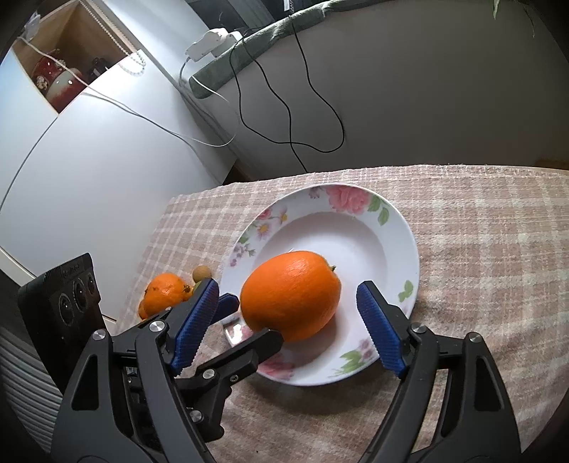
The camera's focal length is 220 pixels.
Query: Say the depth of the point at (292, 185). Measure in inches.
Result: roughly 11.6 in
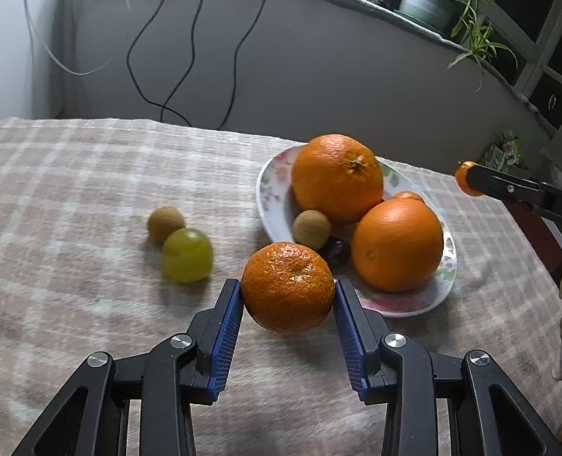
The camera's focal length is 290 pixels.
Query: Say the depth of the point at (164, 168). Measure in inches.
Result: roughly 9.4 in
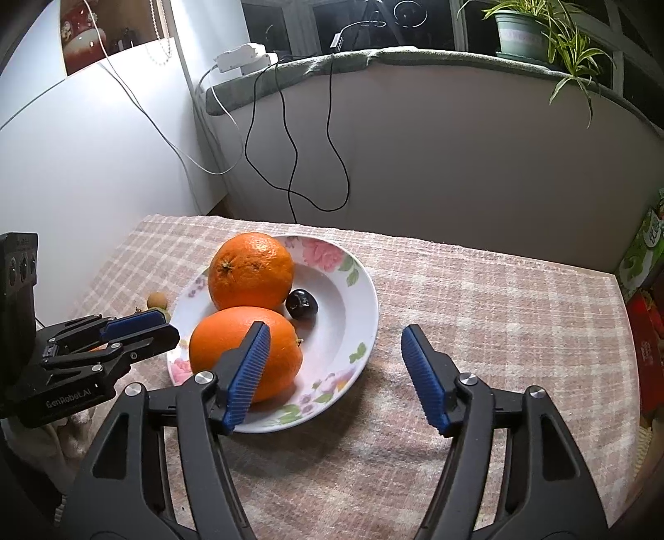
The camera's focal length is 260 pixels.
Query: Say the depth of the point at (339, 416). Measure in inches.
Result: roughly 6.1 in
